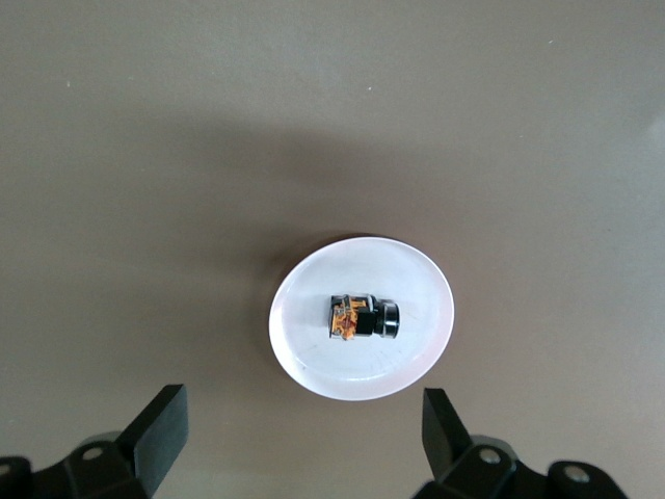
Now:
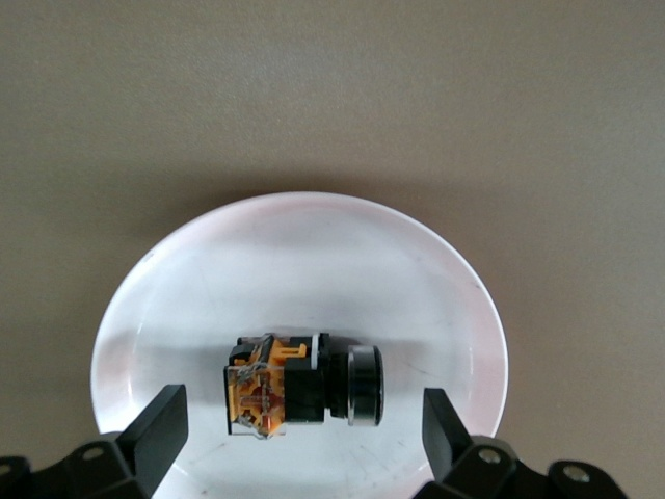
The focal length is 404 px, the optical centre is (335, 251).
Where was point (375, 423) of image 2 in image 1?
[393, 337]
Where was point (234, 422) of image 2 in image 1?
[332, 332]
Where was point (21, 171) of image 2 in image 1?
[245, 216]
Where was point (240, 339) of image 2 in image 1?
[332, 296]
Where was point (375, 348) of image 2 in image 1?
[396, 305]
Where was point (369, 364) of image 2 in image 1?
[393, 311]
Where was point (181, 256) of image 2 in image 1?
[314, 259]
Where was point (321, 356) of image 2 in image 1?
[374, 306]
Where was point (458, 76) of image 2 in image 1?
[444, 187]
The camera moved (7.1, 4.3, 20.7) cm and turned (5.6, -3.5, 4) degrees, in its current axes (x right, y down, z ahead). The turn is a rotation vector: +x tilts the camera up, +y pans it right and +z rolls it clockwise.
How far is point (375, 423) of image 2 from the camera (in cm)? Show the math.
Match in image 1: (393, 337)
Lens distortion: small
With the camera's turn undone = (393, 337) rotated by (-5.6, 3.5, -4) degrees = (428, 375)
Parallax in x = 428 - 375 = 53 px
Pixels from centre = 428 - 335 = 93 px
Depth = (focal length * move right - pixels from centre * move ahead) / parallax = (404 * 7.1 - 93 * 20.7) / 53 = (2868.4 - 1925.1) / 53 = 943.3 / 53 = 17.8 cm
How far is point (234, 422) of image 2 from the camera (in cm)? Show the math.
Match in image 1: (332, 332)
Lens distortion: small
With the camera's turn undone = (332, 332) rotated by (-5.6, 3.5, -4) degrees = (364, 373)
Parallax in x = 364 - 234 = 130 px
Pixels from centre = 364 - 335 = 29 px
Depth = (focal length * move right - pixels from centre * move ahead) / parallax = (404 * 7.1 - 29 * 20.7) / 130 = (2868.4 - 600.3) / 130 = 2268.1 / 130 = 17.4 cm
